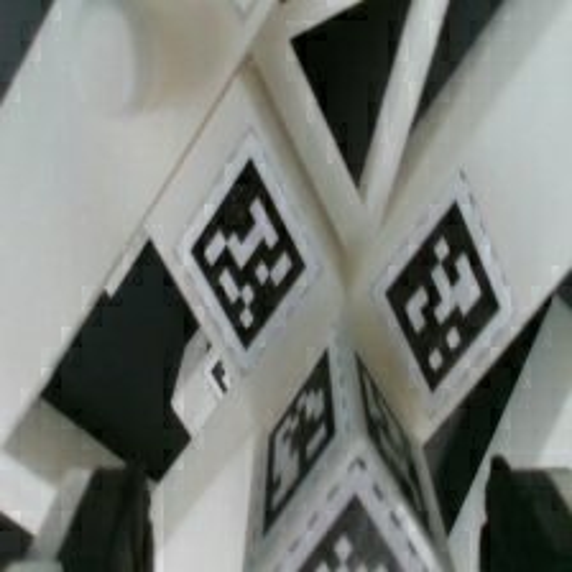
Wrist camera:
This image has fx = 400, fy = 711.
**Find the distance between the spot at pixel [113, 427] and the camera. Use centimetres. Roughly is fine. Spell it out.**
Twenty-two centimetres

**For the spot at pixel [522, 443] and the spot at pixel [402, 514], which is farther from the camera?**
The spot at pixel [522, 443]

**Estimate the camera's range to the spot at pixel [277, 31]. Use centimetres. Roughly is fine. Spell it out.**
Ten centimetres

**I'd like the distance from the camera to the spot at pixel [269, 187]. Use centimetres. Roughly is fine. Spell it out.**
Ten centimetres

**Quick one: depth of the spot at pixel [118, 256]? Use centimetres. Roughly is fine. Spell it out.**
Ten centimetres

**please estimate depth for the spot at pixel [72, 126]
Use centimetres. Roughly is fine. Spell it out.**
Nine centimetres

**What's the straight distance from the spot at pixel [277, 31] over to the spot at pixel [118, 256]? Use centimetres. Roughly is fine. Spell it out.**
Five centimetres

